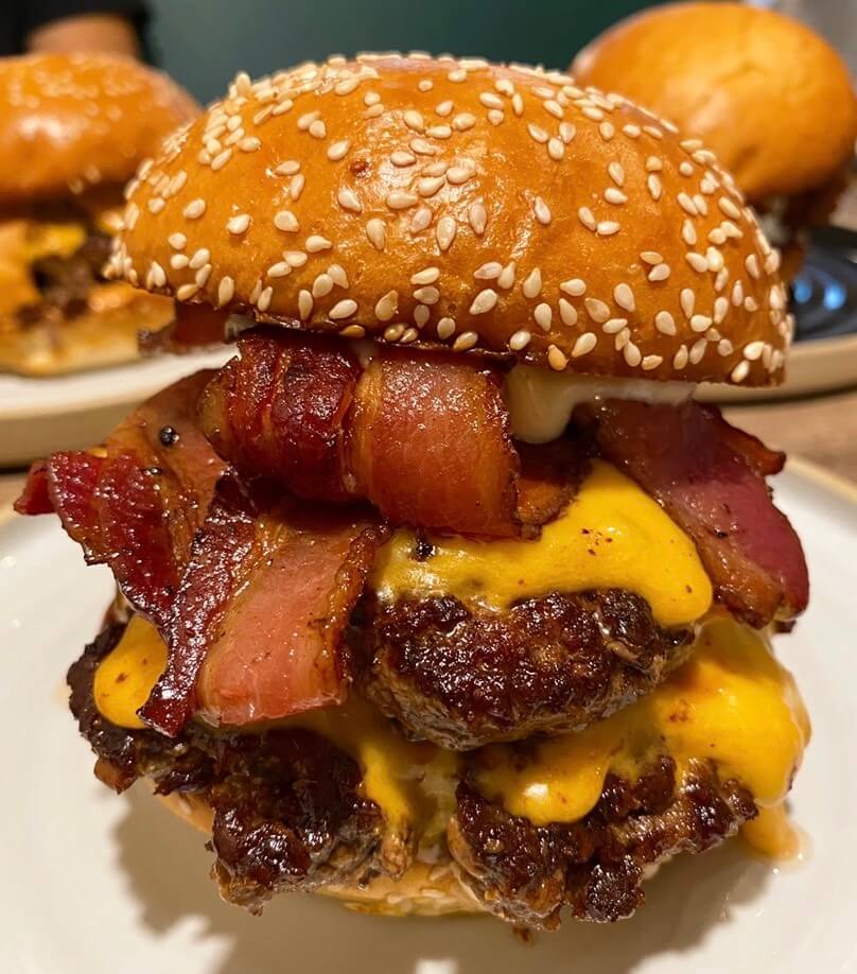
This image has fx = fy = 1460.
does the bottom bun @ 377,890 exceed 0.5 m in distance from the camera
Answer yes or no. No.
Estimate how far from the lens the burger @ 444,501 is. About 0.215 m from the camera.
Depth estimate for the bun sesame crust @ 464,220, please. Close to 0.212 m.
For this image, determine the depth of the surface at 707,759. Its depth is about 0.232 m.
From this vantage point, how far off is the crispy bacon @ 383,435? Looks like 0.214 m.
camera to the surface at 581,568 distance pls Around 0.223 m.
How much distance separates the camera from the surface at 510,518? Roughly 0.217 m.
